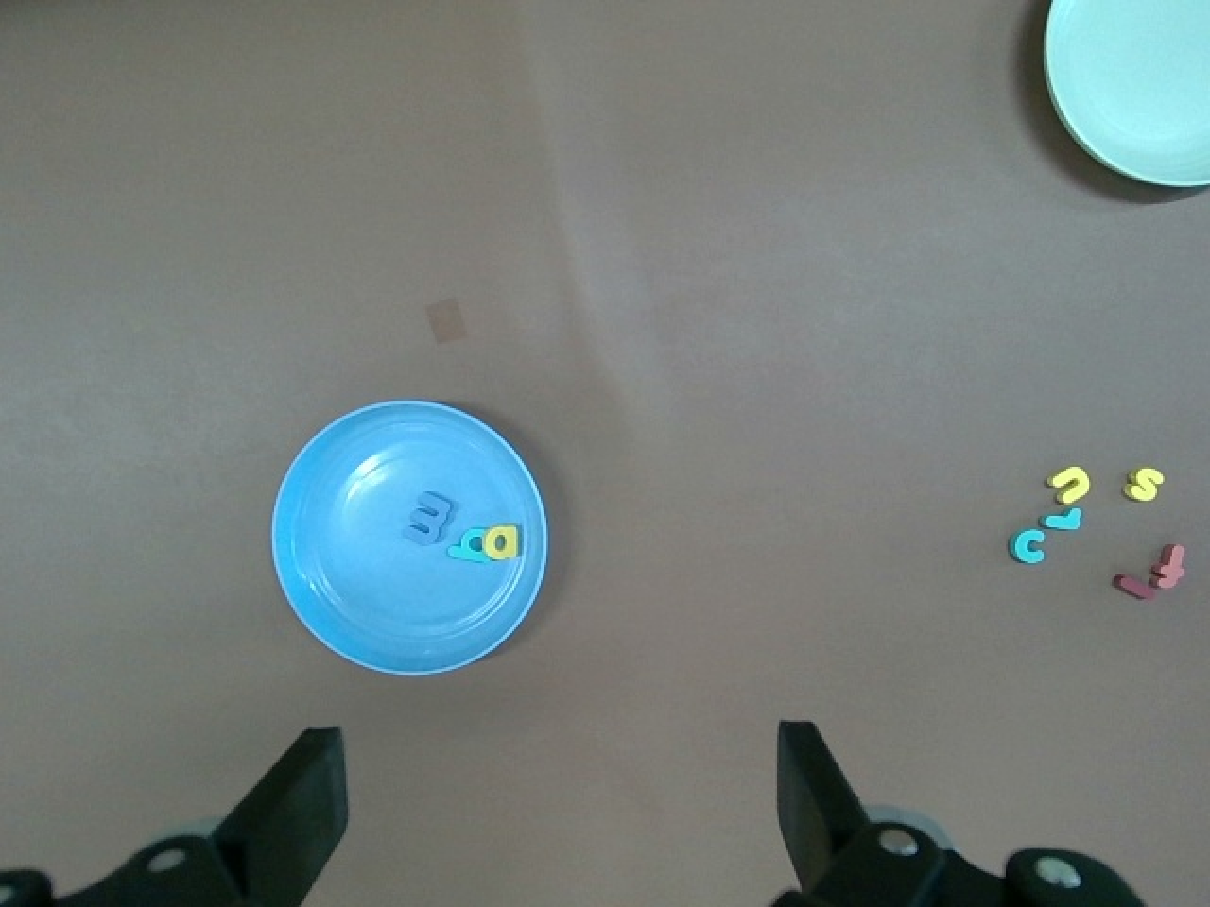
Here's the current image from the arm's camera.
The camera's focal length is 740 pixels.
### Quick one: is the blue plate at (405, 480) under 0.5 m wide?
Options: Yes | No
Yes

